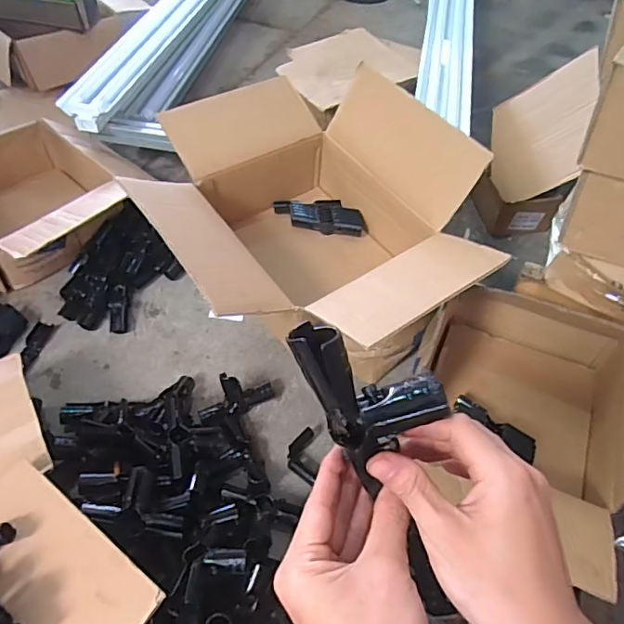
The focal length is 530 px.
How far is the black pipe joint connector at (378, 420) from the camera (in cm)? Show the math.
Endpoints: (288, 345), (379, 484)
Physical span ≈ 10.2 cm
Span in pixels = sqrt((379 - 288)^2 + (484 - 345)^2) = 166 px
Depth = focal length * physical span / span in pixels = 530 * 10.2 / 166 = 32.6 cm
